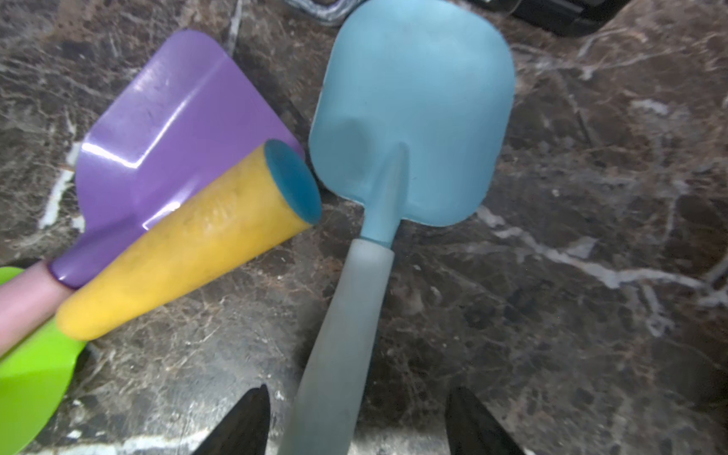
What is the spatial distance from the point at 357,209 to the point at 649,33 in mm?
155

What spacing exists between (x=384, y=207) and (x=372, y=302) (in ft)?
0.12

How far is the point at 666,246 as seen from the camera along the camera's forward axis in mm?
128

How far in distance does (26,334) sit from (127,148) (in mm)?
76

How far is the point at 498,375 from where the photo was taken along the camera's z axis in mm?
119

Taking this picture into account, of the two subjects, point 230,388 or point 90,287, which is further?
point 230,388

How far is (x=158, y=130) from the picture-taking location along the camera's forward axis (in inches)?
4.46

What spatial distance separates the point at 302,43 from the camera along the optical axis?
5.15 inches

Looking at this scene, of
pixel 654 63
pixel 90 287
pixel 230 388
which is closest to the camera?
pixel 90 287

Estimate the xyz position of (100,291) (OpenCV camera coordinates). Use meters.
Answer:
(-0.088, 0.020, 0.090)

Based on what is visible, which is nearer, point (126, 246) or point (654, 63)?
point (126, 246)

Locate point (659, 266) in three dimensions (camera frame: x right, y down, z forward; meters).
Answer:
(0.128, 0.016, 0.126)

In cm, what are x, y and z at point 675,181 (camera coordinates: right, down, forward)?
(13.7, -1.9, 13.1)

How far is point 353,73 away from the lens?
0.12 metres

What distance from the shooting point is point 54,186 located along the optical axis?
12.0 cm

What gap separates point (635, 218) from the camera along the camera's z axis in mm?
128

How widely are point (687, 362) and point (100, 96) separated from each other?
27.8 cm

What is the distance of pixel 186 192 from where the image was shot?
116mm

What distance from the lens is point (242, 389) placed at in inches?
4.50

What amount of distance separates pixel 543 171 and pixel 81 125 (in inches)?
8.14

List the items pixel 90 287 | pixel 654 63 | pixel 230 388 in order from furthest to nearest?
pixel 654 63
pixel 230 388
pixel 90 287

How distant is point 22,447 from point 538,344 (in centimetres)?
20.3
